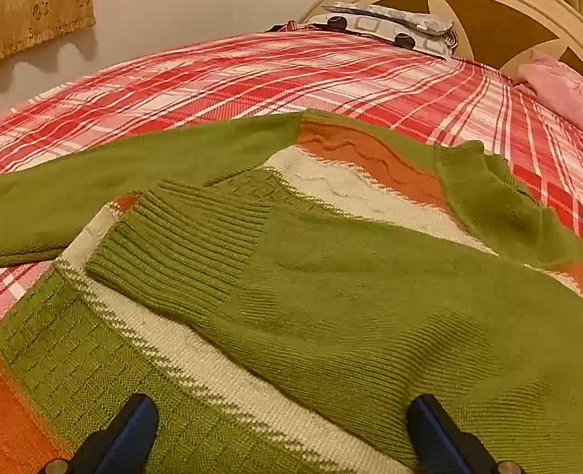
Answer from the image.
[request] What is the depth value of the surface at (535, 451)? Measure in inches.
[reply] 3.3 in
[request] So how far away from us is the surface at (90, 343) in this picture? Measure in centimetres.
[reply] 11.4 cm
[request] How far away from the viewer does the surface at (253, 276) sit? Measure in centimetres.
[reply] 13.8 cm
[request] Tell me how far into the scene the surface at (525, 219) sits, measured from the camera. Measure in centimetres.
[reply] 19.3 cm
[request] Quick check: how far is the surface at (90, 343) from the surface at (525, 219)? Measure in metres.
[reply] 0.260 m
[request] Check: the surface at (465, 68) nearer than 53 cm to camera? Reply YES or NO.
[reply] NO
